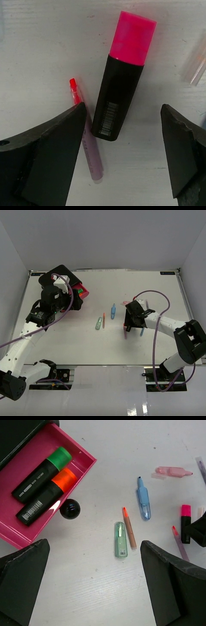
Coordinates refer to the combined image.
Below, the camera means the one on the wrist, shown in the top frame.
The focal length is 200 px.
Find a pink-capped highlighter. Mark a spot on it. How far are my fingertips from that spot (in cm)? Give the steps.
Where the fingertips would meet: pixel (123, 109), depth: about 14.9 cm
Pink-capped highlighter: pixel (121, 79), depth: about 14.8 cm
Ahead = object depth - fingertip depth = 14.8 - 14.9 = -0.1 cm
Right of the fingertips: about -0.1 cm
Down from the fingertips: about -2.2 cm
Total distance = sqrt(ahead^2 + right^2 + down^2) = sqrt((-0.1)^2 + (-0.1)^2 + (-2.2)^2) = 2.2 cm
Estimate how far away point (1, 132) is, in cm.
19.1
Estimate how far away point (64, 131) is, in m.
0.102
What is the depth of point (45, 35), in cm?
15.6
